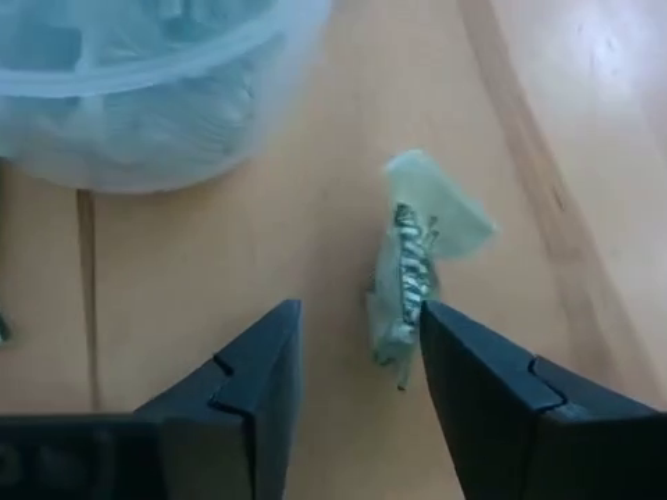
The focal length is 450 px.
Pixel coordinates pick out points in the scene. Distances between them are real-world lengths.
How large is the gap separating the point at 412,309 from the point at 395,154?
48 millimetres

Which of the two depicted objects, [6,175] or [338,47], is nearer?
[6,175]

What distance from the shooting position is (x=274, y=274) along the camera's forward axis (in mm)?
113

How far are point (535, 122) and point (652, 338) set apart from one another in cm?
7.1

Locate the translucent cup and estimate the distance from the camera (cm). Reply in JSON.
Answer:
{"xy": [95, 96], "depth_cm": 5.5}

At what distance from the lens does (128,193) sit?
105 mm

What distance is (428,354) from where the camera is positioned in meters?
0.099

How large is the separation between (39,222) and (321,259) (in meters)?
0.068

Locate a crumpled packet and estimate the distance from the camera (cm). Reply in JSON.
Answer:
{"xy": [414, 264], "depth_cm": 10.6}

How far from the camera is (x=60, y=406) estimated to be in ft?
0.315

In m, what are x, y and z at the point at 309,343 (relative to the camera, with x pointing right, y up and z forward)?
(-0.006, -0.023, 0.110)

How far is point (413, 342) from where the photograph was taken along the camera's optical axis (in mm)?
106

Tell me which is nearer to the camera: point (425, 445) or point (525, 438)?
point (525, 438)

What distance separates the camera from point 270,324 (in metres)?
0.092

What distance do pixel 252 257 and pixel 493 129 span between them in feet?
0.270

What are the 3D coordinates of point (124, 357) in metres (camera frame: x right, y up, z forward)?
(-0.047, -0.024, 0.101)

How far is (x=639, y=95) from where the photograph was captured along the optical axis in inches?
5.99

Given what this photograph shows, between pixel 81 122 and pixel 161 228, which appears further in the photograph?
pixel 161 228

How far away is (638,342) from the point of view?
0.415ft
